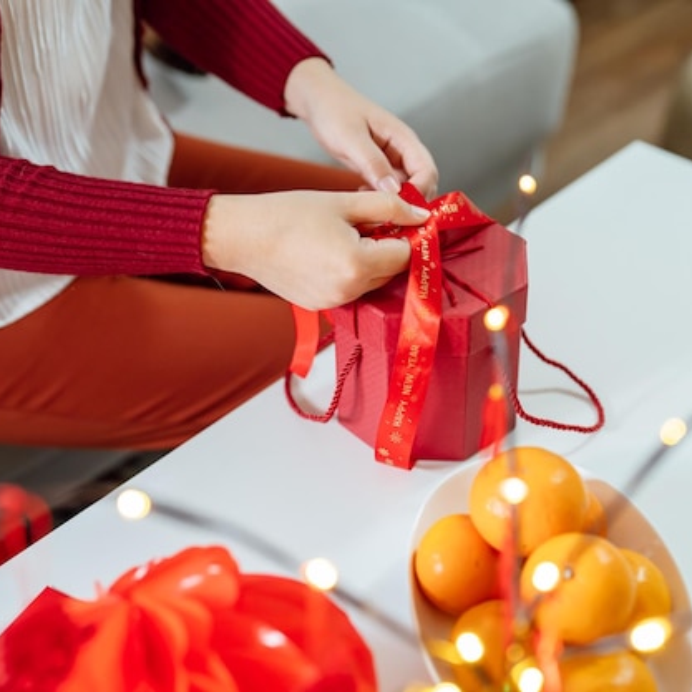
The orange fruit at (538,503) sits 89.6 cm from the camera.
Seen from the camera, the ribbon bow at (414,321) lies at a depth of 94.7 cm.
Between the surface at (153,309) and the surface at (135,231), the greater distance from the camera belongs to the surface at (153,309).
The photo places the surface at (131,70) at a depth of 126.1 cm.
Comparing how far the red gift box at (435,342) and the surface at (233,35) are from the camera, the nearer is the red gift box at (435,342).
The straight-line distance between the red gift box at (435,342) and the orange fruit at (538,503) is 11.9 cm.
